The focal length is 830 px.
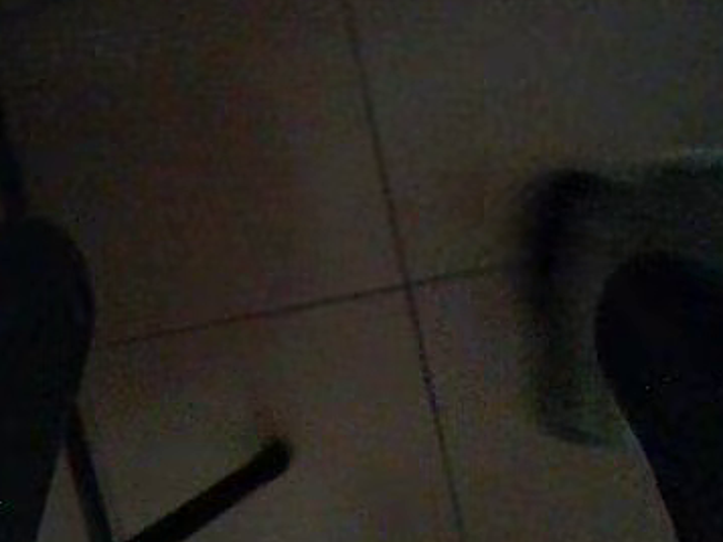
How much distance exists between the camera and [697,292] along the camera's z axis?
0.090 meters

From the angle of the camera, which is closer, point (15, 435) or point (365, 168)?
point (15, 435)

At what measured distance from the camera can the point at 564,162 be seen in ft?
2.042

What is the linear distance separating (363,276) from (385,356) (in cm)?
6.7

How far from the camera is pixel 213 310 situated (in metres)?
0.678

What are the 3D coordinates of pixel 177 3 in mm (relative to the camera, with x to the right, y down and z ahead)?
(-149, -217, 650)

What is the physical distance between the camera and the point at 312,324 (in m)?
0.667

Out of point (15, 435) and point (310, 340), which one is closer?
point (15, 435)

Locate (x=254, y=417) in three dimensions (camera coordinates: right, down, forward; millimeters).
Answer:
(-89, 121, 685)

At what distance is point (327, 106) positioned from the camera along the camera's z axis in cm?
64.3

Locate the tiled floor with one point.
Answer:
[250,59]

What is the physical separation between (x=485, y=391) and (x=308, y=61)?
0.292 metres

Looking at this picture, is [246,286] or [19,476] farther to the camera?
[246,286]

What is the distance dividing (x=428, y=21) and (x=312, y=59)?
0.093m

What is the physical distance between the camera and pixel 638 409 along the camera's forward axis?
0.327 feet

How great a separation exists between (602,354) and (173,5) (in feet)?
2.020

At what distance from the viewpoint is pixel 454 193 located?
638mm

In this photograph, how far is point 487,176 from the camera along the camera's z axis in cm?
63.2
